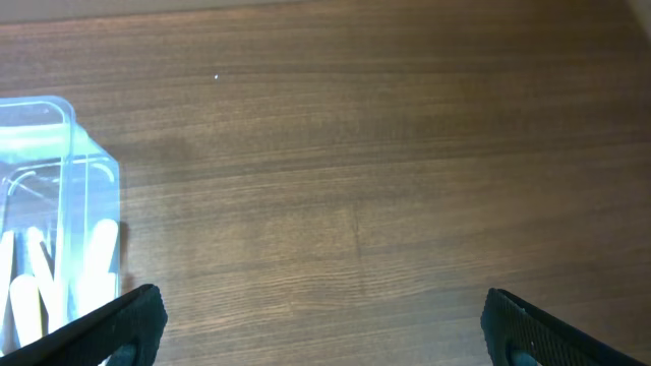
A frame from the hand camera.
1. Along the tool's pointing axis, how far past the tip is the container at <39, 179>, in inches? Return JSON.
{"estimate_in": 9.1}
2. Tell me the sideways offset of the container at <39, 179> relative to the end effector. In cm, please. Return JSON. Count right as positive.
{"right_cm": -29.2}
